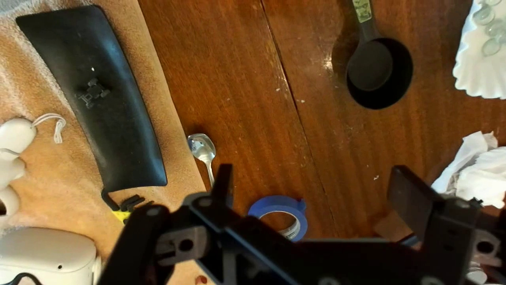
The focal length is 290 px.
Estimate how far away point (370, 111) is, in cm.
42.7
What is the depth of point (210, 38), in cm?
37.3
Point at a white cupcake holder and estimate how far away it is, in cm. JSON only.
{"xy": [480, 75], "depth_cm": 36.4}
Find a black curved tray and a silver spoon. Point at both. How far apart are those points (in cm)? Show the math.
Black curved tray: at (99, 99), depth ≈ 39.4 cm
Silver spoon: at (202, 148), depth ≈ 43.8 cm
Difference in the image plane ≈ 14.8 cm
Depth difference = 43.8 - 39.4 = 4.4 cm
Straight-line distance = √(difference in the image plane² + depth difference²) = √(14.8² + 4.4²) = 15.4 cm
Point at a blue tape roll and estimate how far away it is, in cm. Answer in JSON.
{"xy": [276, 204], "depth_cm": 49.8}
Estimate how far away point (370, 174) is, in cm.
49.1
